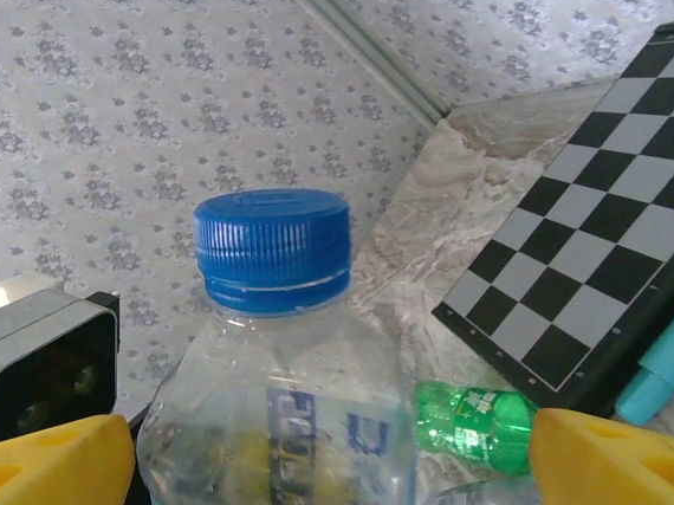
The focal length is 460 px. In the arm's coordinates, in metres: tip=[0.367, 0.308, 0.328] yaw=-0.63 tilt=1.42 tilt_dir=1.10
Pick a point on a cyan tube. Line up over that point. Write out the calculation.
Cyan tube: pixel (668, 364)
Going straight down, the gripper lands at: (331, 434)
Error right in the picture: about 0.040 m
Error up in the picture: about 0.142 m
Picture right, in the arm's axes = (cos(yaw), sin(yaw)) = (cos(-0.63), sin(-0.63)) = (0.808, -0.589)
Picture up, in the arm's axes = (-sin(yaw), cos(yaw)) = (0.589, 0.808)
Move = error right * picture right + error up * picture up = 0.040 * (0.808, -0.589) + 0.142 * (0.589, 0.808) = (0.116, 0.091) m
New position = tip + move = (0.367, 0.308) + (0.116, 0.091) = (0.483, 0.399) m
Distance to move = sqrt(0.116^2 + 0.091^2) = 0.147 m
Lined up before the move (within 0.02 m)? 0.147 >= 0.02, so no
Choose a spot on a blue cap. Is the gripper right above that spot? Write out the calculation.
Blue cap: pixel (271, 251)
Going straight down, the gripper lands at: (331, 434)
Error right in the picture: about 0.016 m (measured in the arm's xy plane; from this camera angle, the point appears left of the landing spot)
Error up in the picture: about 0.019 m
Picture right, in the arm's axes = (cos(yaw), sin(yaw)) = (cos(-0.63), sin(-0.63)) = (0.808, -0.589)
Picture up, in the arm's axes = (-sin(yaw), cos(yaw)) = (0.589, 0.808)
Move = error right * picture right + error up * picture up = 0.016 * (0.808, -0.589) + 0.019 * (0.589, 0.808) = (0.024, 0.006) m
New position = tip + move = (0.367, 0.308) + (0.024, 0.006) = (0.391, 0.314) m
Distance to move = sqrt(0.024^2 + 0.006^2) = 0.025 m
Lined up (within 0.02 m)? 0.025 >= 0.02, so no
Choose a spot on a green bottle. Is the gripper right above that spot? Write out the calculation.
Green bottle: pixel (472, 425)
Going straight down, the gripper lands at: (331, 434)
Error right in the picture: about -0.093 m (measured in the arm's xy plane; from this camera angle, the point appears right of the landing spot)
Error up in the picture: about 0.148 m
Picture right, in the arm's axes = (cos(yaw), sin(yaw)) = (cos(-0.63), sin(-0.63)) = (0.808, -0.589)
Picture up, in the arm's axes = (-sin(yaw), cos(yaw)) = (0.589, 0.808)
Move = error right * picture right + error up * picture up = -0.093 * (0.808, -0.589) + 0.148 * (0.589, 0.808) = (0.012, 0.174) m
New position = tip + move = (0.367, 0.308) + (0.012, 0.174) = (0.379, 0.482) m
Distance to move = sqrt(0.012^2 + 0.174^2) = 0.174 m
Lined up (within 0.02 m)? 0.174 >= 0.02, so no
